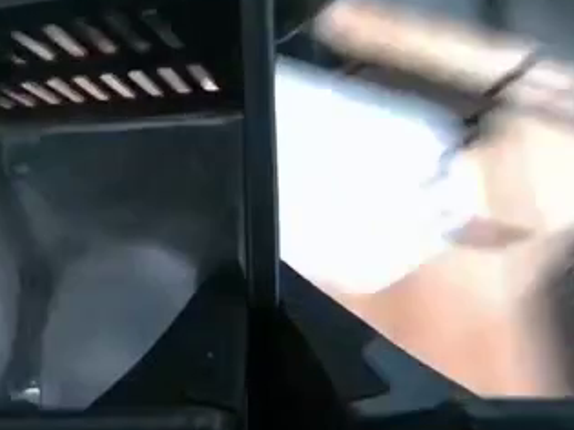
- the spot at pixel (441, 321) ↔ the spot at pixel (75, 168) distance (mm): 387
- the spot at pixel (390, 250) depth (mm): 498
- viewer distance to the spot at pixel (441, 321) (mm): 500
